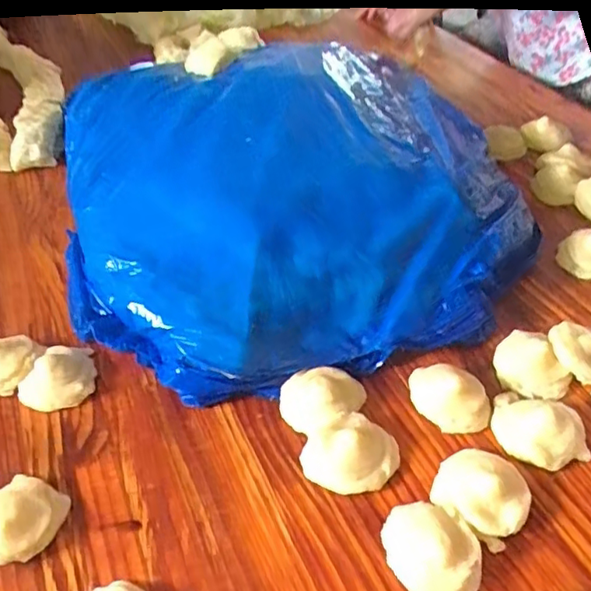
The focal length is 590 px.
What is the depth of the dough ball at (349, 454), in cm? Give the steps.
Opposite edges: (299, 456), (400, 456)
True size: about 9.8 cm
Apparent size = 400 - 299 = 101 px
Distance from the camera = focal length * true size / apparent size = 590 * 9.8 / 101 = 57.2 cm
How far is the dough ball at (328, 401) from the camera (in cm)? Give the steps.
Opposite edges: (282, 418), (360, 382)
True size: about 9.0 cm
Apparent size = sqrt((360 - 282)^2 + (418 - 382)^2) = 86 px
Distance from the camera = focal length * true size / apparent size = 590 * 9.0 / 86 = 61.7 cm
